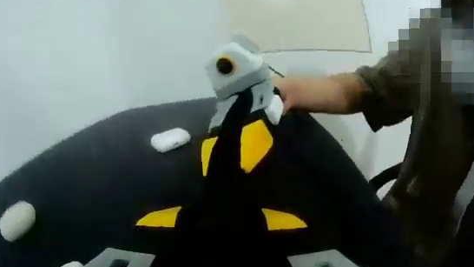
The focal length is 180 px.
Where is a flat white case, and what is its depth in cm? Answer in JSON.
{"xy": [170, 140], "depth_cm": 26.2}
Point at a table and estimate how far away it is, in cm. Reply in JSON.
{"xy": [95, 172], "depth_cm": 21.4}
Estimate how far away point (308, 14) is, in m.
0.54
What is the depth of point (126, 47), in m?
0.65
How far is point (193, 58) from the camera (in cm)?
64.4
